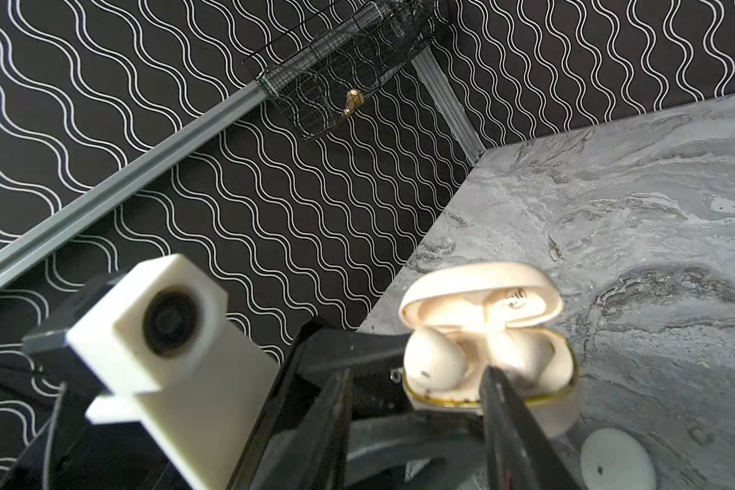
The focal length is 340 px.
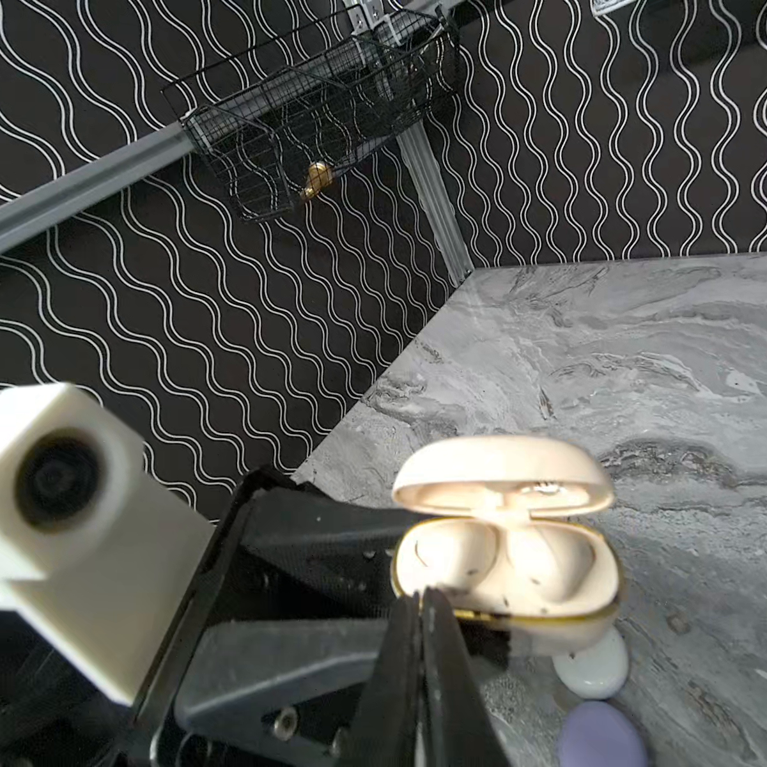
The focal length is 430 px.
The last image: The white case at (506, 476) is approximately 0.049 m in width.
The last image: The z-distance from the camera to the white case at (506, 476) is 0.096 m.
